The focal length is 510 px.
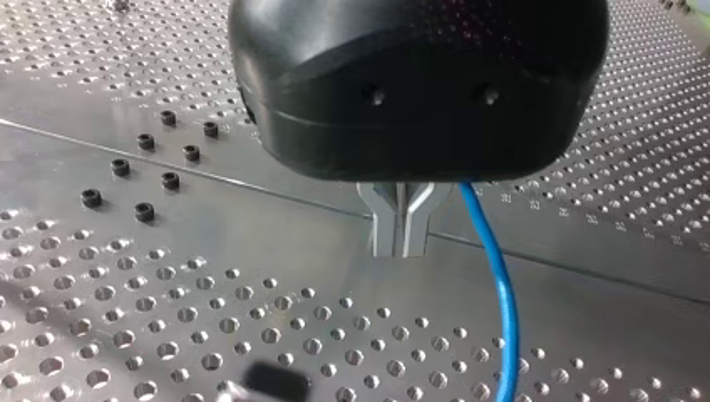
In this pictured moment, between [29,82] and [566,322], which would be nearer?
[566,322]

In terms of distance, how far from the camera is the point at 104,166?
0.993 feet

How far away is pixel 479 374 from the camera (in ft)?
0.771

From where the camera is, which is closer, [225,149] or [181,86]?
[225,149]

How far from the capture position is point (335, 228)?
11.51 inches

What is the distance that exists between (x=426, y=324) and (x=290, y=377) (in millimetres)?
74

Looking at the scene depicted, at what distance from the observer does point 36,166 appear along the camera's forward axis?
0.958ft

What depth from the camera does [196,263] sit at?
25.8 cm

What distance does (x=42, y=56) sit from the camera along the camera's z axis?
0.381m

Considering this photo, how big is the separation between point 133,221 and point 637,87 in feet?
1.645

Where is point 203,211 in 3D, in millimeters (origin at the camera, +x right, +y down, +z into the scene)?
(-89, -3, 287)

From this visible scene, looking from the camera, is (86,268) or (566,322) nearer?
(86,268)

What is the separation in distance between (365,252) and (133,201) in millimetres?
133

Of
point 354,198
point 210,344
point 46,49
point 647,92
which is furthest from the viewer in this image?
point 647,92

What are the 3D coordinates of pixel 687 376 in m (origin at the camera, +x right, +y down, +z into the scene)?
(0.163, 0.080, 0.255)

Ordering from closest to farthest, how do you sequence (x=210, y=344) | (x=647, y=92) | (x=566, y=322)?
(x=210, y=344) < (x=566, y=322) < (x=647, y=92)

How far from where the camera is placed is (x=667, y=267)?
31.6 centimetres

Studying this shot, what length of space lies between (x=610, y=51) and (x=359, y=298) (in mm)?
510

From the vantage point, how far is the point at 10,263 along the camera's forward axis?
0.786 feet

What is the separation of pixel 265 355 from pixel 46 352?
8.7 centimetres

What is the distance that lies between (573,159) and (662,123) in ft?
0.463

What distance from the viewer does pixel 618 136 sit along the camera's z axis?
0.443 metres

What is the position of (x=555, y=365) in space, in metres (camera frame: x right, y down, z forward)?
(0.093, 0.072, 0.245)
